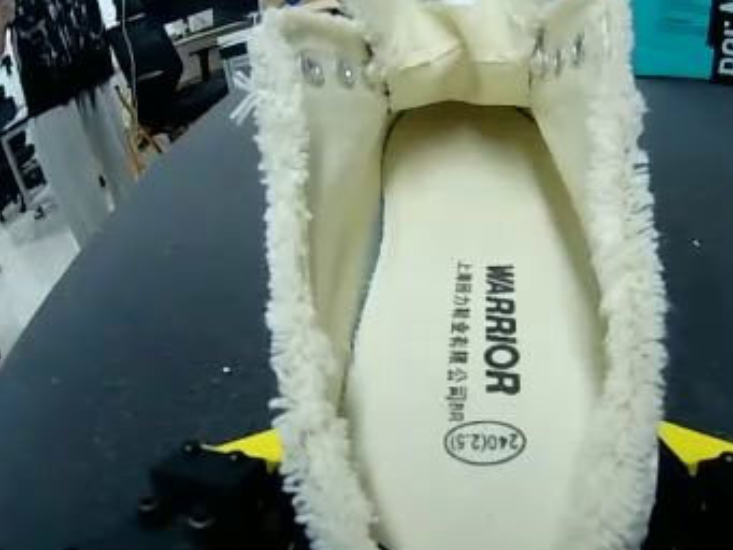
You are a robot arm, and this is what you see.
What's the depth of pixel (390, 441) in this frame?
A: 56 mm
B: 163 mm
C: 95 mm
C: 95 mm
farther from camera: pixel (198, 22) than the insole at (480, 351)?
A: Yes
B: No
A: Yes
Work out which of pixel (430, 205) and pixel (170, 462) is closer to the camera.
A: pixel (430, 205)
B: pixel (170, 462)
B: pixel (170, 462)
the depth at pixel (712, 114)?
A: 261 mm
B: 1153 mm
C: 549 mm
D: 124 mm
A: 261 mm
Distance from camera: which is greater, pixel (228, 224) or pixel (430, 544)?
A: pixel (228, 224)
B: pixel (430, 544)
A: pixel (228, 224)
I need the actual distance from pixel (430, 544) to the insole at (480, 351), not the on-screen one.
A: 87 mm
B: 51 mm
B: 51 mm
